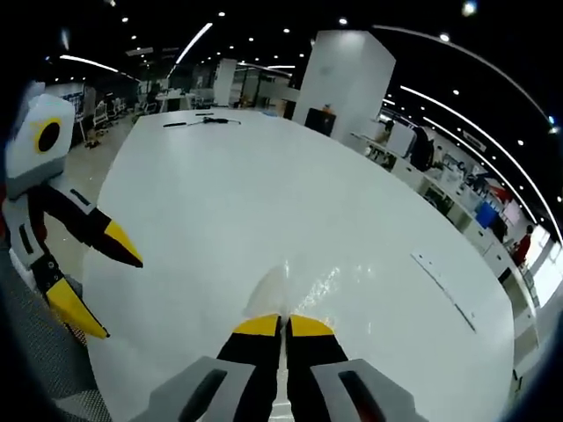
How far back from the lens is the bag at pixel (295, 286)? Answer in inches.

Roughly 9.1 in

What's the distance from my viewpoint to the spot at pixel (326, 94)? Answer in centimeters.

Roughly 185.9 cm

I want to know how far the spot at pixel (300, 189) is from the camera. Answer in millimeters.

Roughly 441 mm

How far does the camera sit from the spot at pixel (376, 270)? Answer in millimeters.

Roughly 286 mm

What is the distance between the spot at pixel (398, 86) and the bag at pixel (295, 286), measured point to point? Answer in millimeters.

Roughly 4722 mm

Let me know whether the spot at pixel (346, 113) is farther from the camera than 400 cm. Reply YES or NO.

NO

